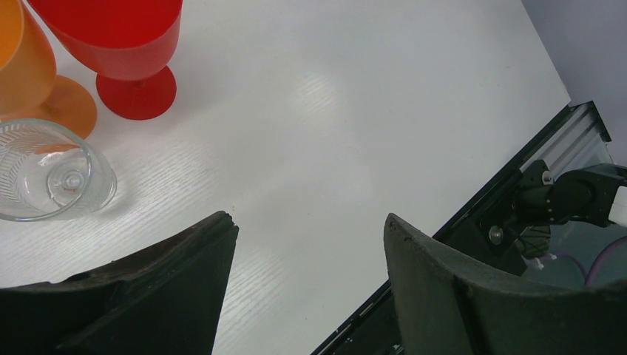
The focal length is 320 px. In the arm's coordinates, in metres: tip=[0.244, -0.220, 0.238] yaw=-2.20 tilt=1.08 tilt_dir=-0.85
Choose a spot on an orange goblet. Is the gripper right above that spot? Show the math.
Orange goblet: pixel (42, 95)
Where the gripper would land: (239, 222)
Offset right in the picture ≈ -0.151 m
Offset up in the picture ≈ 0.082 m
Picture right, in the arm's axes = (cos(yaw), sin(yaw)) = (cos(-2.20), sin(-2.20)) = (-0.589, -0.808)
Picture up, in the arm's axes = (-sin(yaw), cos(yaw)) = (0.808, -0.589)
Move = offset right × picture right + offset up × picture up = -0.151 × (-0.589, -0.808) + 0.082 × (0.808, -0.589) = (0.155, 0.074) m
New position = tip + move = (0.244, -0.220) + (0.155, 0.074) = (0.399, -0.146) m
Length of the move = √(0.155² + 0.074²) = 0.172 m
Lined up (within 0.02 m)? 0.172 ≥ 0.02, so no
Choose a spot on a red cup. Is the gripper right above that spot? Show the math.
Red cup: pixel (118, 33)
Where the gripper would land: (239, 222)
Offset right in the picture ≈ -0.098 m
Offset up in the picture ≈ 0.108 m
Picture right, in the arm's axes = (cos(yaw), sin(yaw)) = (cos(-2.20), sin(-2.20)) = (-0.589, -0.808)
Picture up, in the arm's axes = (-sin(yaw), cos(yaw)) = (0.808, -0.589)
Move = offset right × picture right + offset up × picture up = -0.098 × (-0.589, -0.808) + 0.108 × (0.808, -0.589) = (0.145, 0.016) m
New position = tip + move = (0.244, -0.220) + (0.145, 0.016) = (0.389, -0.204) m
Length of the move = √(0.145² + 0.016²) = 0.146 m
Lined up (within 0.02 m)? 0.146 ≥ 0.02, so no
